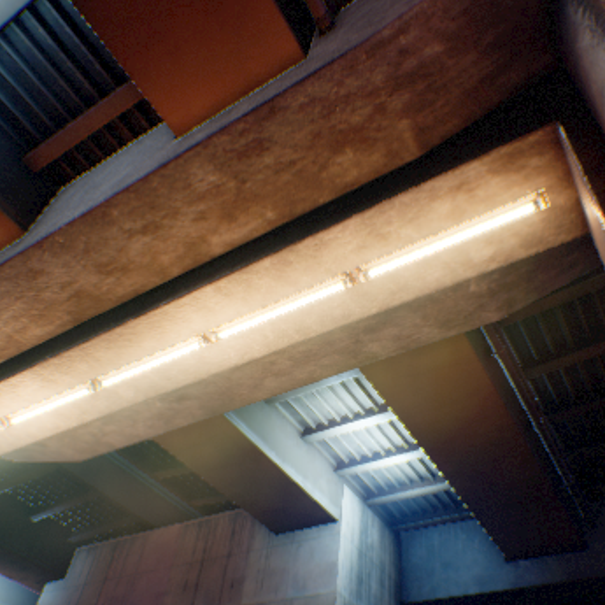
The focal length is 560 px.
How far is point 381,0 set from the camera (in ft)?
22.9

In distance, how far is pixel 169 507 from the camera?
20.0 meters

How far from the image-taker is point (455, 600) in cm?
1524

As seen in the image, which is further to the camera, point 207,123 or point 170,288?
point 170,288

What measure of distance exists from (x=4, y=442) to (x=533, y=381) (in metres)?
11.3

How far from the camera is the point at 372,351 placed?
9107mm

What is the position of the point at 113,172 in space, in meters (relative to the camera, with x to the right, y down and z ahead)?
(-2.88, -1.94, 8.91)

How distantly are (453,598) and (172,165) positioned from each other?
14.1 metres

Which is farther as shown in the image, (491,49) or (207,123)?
(207,123)

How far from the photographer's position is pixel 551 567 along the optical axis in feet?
46.6

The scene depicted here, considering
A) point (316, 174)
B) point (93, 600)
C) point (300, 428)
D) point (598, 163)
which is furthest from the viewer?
point (93, 600)

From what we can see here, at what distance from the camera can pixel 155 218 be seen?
7.91 metres

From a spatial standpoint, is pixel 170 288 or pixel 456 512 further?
pixel 456 512

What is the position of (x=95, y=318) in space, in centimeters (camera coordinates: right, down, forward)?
(-336, 30, 928)

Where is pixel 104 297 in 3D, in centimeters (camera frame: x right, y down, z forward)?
(-311, -4, 899)

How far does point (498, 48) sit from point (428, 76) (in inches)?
31.6

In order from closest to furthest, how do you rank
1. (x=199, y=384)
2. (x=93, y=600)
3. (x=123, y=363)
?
(x=123, y=363) → (x=199, y=384) → (x=93, y=600)

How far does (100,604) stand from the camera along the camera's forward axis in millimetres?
17397

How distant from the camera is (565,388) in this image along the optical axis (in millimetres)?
12762

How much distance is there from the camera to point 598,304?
11.2m

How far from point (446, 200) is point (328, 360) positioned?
3.76m

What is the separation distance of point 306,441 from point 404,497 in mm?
3716

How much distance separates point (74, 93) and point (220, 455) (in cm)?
803
